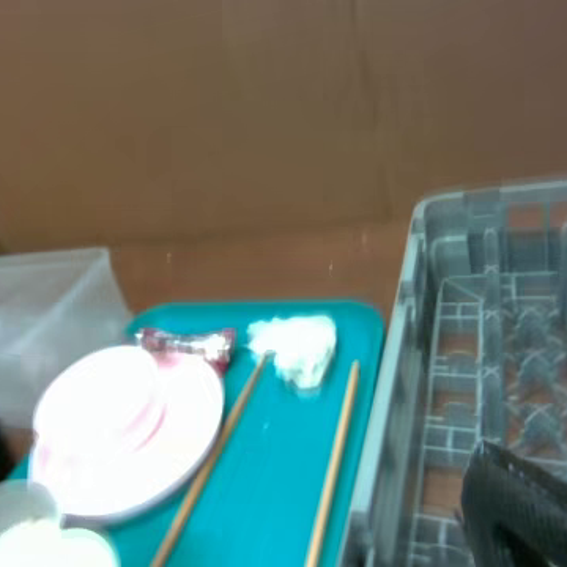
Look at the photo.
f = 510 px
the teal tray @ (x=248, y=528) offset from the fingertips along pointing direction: 7 in
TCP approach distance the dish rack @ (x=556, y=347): 10 in
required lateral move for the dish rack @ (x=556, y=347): right
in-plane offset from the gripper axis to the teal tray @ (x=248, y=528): right by 1 in, down by 9 in
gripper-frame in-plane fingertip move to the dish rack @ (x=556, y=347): right by 10 in, down by 5 in
